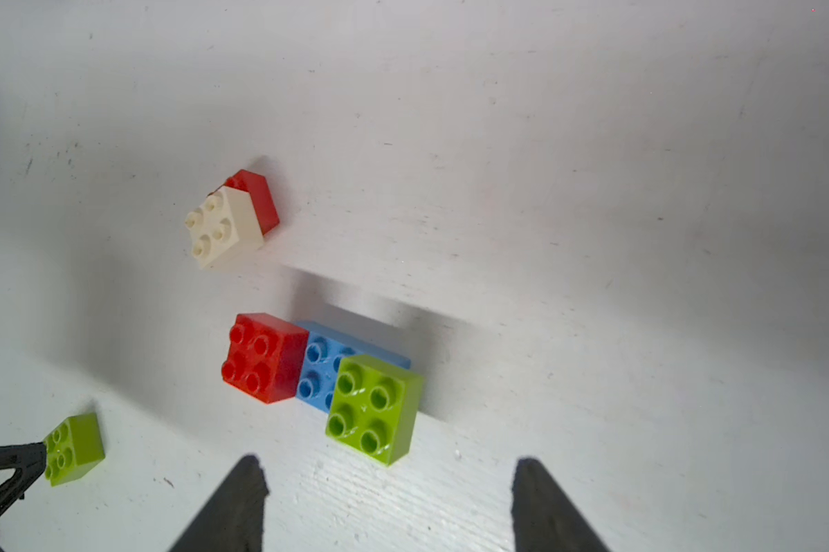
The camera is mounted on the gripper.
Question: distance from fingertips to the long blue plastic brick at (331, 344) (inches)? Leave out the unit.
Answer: 4.9

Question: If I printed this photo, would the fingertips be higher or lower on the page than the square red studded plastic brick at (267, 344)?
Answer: lower

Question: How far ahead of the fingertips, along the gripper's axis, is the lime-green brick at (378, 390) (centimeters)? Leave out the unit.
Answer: 7.7

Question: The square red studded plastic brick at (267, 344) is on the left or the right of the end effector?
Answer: left

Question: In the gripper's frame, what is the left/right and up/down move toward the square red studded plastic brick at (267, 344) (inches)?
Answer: 2.0 to the left and 2.1 down

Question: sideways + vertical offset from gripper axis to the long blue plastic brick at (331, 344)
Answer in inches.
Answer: 0.8 to the left and 2.3 down

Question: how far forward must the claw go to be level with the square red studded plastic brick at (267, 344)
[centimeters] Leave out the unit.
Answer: 10.3

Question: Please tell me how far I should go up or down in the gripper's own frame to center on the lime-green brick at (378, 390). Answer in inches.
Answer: 2.1 down

